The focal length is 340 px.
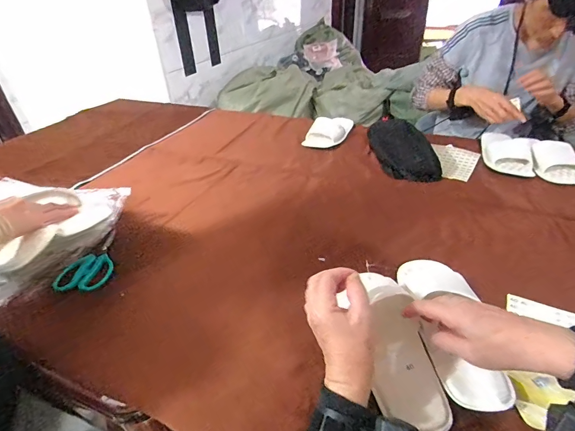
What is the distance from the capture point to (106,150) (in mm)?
1026

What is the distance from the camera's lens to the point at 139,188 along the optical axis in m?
0.885

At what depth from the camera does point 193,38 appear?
1964mm

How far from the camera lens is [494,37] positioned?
101.6 cm

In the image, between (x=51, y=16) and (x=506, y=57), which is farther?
(x=51, y=16)

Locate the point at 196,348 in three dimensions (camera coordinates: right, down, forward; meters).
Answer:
(-0.174, 0.254, 0.648)

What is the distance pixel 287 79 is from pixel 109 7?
105.7 cm

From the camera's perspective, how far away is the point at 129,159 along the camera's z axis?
97.9cm

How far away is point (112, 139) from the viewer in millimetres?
1087

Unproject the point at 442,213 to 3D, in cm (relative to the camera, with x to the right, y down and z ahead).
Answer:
(32.6, -0.4, 70.5)

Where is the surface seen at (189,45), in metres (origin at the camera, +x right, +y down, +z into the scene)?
(-0.569, -0.986, 1.966)

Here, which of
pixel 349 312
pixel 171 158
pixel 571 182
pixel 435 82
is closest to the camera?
pixel 349 312

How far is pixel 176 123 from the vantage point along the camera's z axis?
1.154 m

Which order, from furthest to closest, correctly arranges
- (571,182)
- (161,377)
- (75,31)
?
(75,31)
(571,182)
(161,377)

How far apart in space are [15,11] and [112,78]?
727mm

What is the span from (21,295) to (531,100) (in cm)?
133.4

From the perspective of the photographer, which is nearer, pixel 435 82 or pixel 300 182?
pixel 300 182

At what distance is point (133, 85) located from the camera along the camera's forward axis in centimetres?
204.0

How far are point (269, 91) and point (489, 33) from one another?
141.9 cm

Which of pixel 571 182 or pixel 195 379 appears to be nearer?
pixel 195 379

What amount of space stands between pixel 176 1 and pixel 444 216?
71.78 inches

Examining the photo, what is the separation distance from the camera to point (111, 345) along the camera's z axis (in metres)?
0.599

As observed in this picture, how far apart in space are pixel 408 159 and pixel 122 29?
179.6 cm
